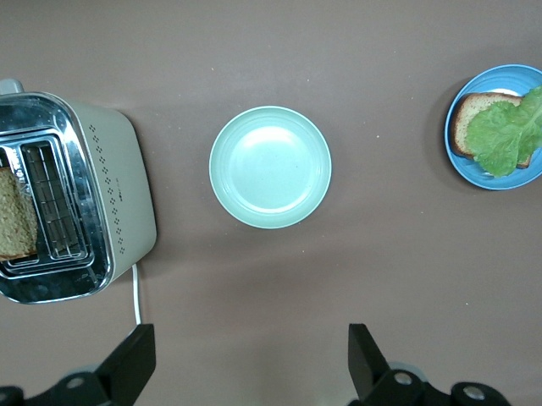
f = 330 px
How far do the fingertips need to slide left or right to match up with the toaster seen at [72, 154]? Answer: That's 22.0 centimeters to the left.
Straight-line distance, gripper fingertips to the blue plate seen at [269, 162]? Answer: I estimate 41.1 centimeters.
From the fingertips, how far forward (along the gripper axis) is the toaster seen at [72, 154]? Answer: 21.8 centimeters more.
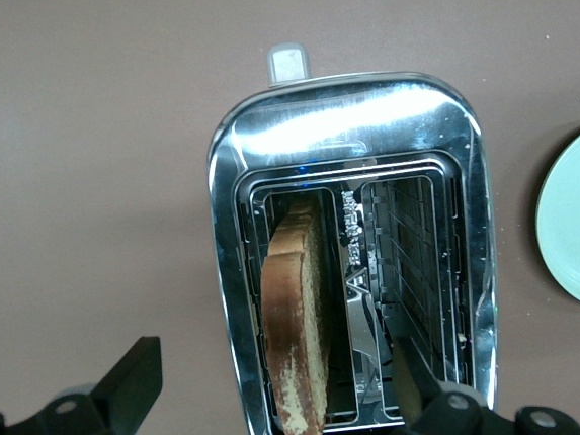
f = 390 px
How far do the fingertips need to slide left or right to match up with the plate seen at [579, 214]? Answer: That's 28.3 centimeters to the right.
From the fingertips, how far forward (along the gripper axis) is the plate seen at [579, 214]? Answer: 22.3 centimeters more.
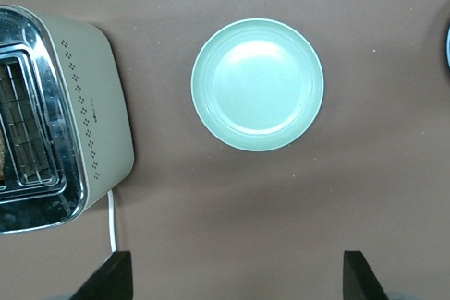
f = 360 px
How far do the fingertips need to slide left or right to match up with the mint-green plate seen at [257, 81]? Answer: That's 0.3 centimeters to the right.
From the fingertips, how far forward (along the gripper axis) is the mint-green plate seen at [257, 81]? Answer: 40.1 centimeters more.
